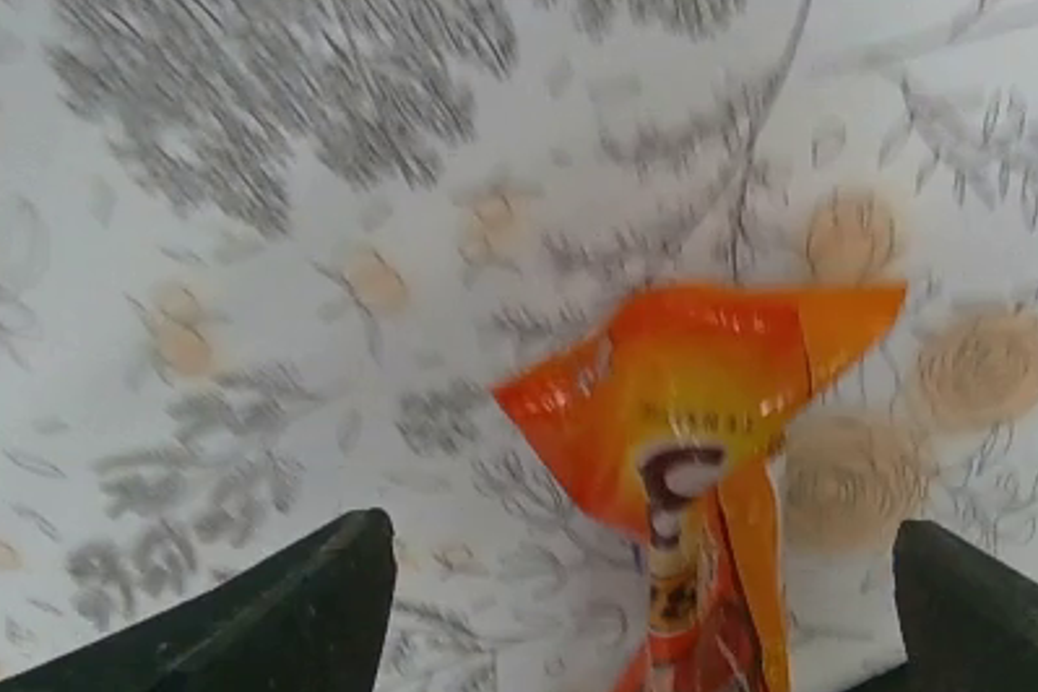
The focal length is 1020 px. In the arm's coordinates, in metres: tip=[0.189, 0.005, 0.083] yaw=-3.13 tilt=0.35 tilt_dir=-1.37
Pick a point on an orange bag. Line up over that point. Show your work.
Orange bag: pixel (656, 417)
Where the gripper would land: (652, 452)
Error right in the picture ≈ 0.000 m
Error up in the picture ≈ 0.005 m
Picture right, in the arm's axes = (cos(yaw), sin(yaw)) = (cos(-3.13), sin(-3.13)) = (-1.000, -0.012)
Picture up, in the arm's axes = (-sin(yaw), cos(yaw)) = (0.012, -1.000)
Move = error right · picture right + error up · picture up = 0.000 · (-1.000, -0.012) + 0.005 · (0.012, -1.000) = (0.000, -0.005) m
Target = tip + move = (0.189, 0.005) + (0.000, -0.005) = (0.189, 0.000) m
Length of the move = √(0.000² + (-0.005)²) = 0.005 m
Lined up already (within 0.02 m)? 0.005 < 0.02, so yes
